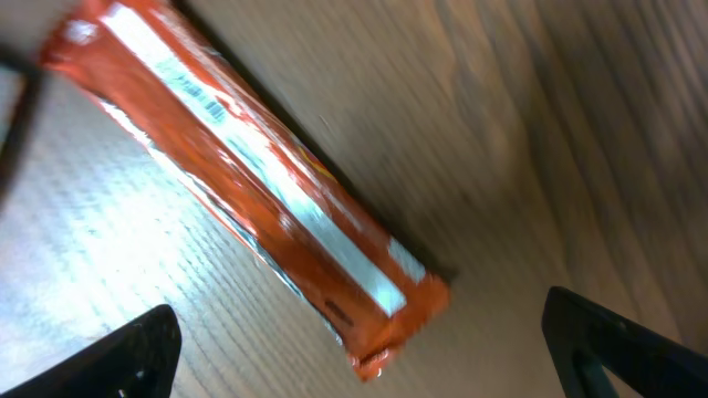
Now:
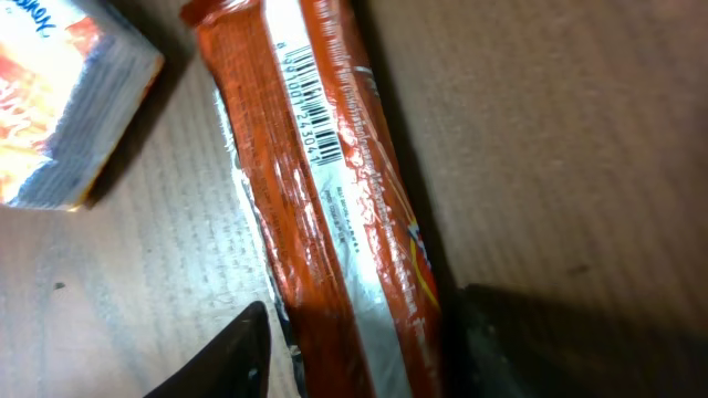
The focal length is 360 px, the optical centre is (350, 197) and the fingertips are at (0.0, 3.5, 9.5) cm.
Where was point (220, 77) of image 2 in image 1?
[108, 90]
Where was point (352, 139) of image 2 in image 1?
[230, 99]
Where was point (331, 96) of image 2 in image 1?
[201, 78]
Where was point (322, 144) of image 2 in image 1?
[213, 112]
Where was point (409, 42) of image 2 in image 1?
[242, 33]
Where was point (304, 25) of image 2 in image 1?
[158, 36]
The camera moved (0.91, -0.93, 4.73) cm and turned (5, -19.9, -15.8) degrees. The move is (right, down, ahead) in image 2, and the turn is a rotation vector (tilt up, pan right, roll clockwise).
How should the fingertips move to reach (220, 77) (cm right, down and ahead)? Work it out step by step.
Match in image 1: (108, 90)
Lens distortion: small
Without the rotation = (108, 90) rotated by (-5, 19.9, 15.8) degrees = (289, 99)
Parallax in x = 289 - 220 = 69 px
Pixels from centre = 289 - 350 = -61 px
Depth = (focal length * move right - pixels from centre * move ahead) / parallax = (360 * 0.91 - (-61) * 4.73) / 69 = (327.6 - (-288.53)) / 69 = 616.13 / 69 = 8.9 cm
Right of the camera = (x - centre x) * depth / focal length = (220 - 350) * 8.9 / 360 = -3.2 cm
Down from the camera = (y - centre y) * depth / focal length = (77 - 197) * 8.9 / 360 = -3.0 cm
Offset = (right, down, depth) - fingertips = (-3.2, -3.0, 8.9) - (0.0, 3.5, 9.5) = (-3.2, -6.5, -0.6) cm
If I closed now, would that point be between the fingertips? no
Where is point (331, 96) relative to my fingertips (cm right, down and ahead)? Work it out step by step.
Match in image 1: (201, 78)
Lens distortion: small
Without the rotation = (201, 78) rotated by (-5, 19.9, 15.8) degrees = (364, 102)
Parallax in x = 364 - 331 = 33 px
Pixels from centre = 364 - 350 = 14 px
Depth = (focal length * move right - pixels from centre * move ahead) / parallax = (360 * 0.91 - 14 * 4.73) / 33 = (327.6 - 66.22) / 33 = 261.38 / 33 = 7.9 cm
Right of the camera = (x - centre x) * depth / focal length = (331 - 350) * 7.9 / 360 = -0.4 cm
Down from the camera = (y - centre y) * depth / focal length = (96 - 197) * 7.9 / 360 = -2.2 cm
Offset = (right, down, depth) - fingertips = (-0.4, -2.2, 7.9) - (0.0, 3.5, 9.5) = (-0.4, -5.7, -1.6) cm
If I closed now, would that point be between the fingertips? no
